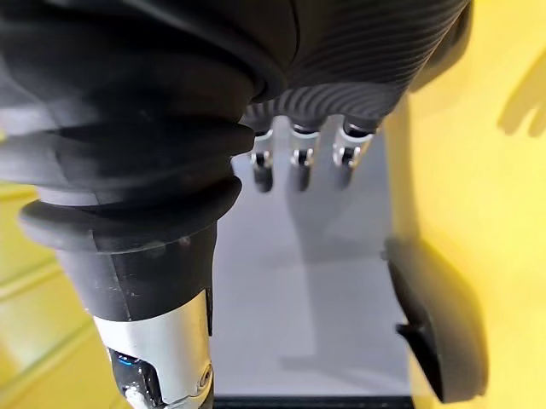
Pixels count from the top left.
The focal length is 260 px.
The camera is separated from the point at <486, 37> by 172mm.
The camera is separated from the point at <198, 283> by 80mm.
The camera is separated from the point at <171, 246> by 67mm.
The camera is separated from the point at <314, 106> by 99mm.
